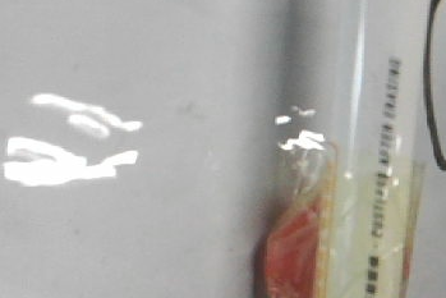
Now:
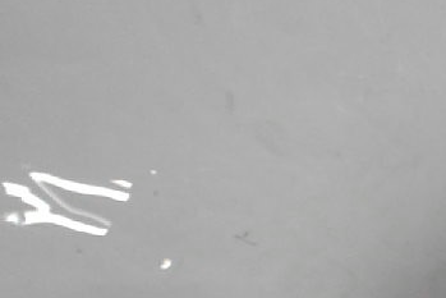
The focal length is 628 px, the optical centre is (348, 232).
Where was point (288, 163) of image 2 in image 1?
[225, 22]
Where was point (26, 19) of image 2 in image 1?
out of view
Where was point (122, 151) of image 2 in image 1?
[29, 19]
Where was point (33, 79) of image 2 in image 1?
out of view
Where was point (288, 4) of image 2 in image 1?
out of view
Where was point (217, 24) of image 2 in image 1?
out of view
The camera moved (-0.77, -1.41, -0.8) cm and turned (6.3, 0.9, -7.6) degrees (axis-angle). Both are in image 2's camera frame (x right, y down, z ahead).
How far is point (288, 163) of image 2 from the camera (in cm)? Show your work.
Match in image 1: (225, 22)
Lens distortion: small
Corrected for the turn = (225, 22) rotated by (-6.3, -0.9, 7.6) degrees = (242, 81)
Shift in y = 81 - 163 = -82 px
Pixels from centre = 81 - 232 = -151 px
Depth = (focal length * move down - pixels from centre * move ahead) / shift = (628 * (-1.41) - (-151) * (-0.8)) / (-82) = (-885.48 - 120.8) / (-82) = -1006.28 / (-82) = 12.3 cm
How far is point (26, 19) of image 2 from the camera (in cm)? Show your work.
Match in image 1: out of view, so can't triangulate
Estimated depth ≈ 9.7 cm
